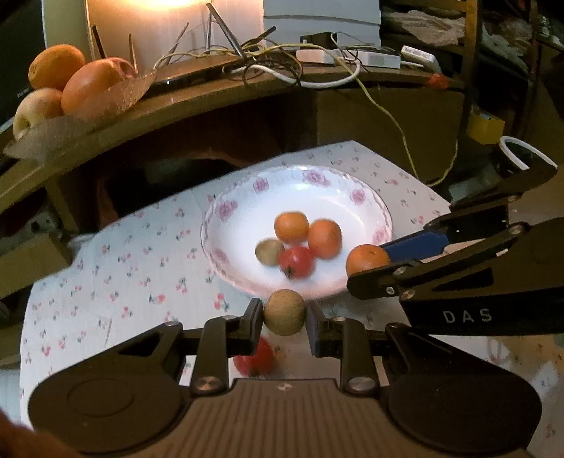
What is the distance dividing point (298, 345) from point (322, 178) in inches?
6.65

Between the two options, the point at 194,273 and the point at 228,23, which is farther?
the point at 228,23

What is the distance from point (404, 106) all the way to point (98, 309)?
512 millimetres

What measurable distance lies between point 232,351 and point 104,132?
0.25 meters

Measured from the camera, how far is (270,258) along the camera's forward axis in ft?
0.67

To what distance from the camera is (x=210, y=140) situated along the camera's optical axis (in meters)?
0.33

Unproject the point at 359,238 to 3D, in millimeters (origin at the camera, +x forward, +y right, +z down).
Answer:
(223, 66, -4)

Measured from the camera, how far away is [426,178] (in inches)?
19.39

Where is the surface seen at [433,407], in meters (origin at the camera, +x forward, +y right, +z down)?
(0.044, 0.034, 0.038)

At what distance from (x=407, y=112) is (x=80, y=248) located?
53.6cm

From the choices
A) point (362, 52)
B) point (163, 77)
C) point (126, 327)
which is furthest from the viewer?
point (362, 52)

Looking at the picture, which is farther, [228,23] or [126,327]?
[228,23]

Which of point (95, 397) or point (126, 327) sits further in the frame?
point (126, 327)

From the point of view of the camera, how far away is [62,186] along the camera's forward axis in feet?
0.73

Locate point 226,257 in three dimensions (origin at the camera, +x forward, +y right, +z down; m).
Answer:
(0.211, -0.047, 0.012)

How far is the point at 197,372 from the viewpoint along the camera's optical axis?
0.207 ft

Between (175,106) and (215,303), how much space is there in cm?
20.3

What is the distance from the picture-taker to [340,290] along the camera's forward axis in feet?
0.56

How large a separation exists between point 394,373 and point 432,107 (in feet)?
1.66

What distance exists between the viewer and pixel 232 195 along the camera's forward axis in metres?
0.25

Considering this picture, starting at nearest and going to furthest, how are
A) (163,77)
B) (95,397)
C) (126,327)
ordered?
(95,397) → (126,327) → (163,77)

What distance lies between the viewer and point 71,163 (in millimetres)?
195

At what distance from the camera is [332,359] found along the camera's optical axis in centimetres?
16.2
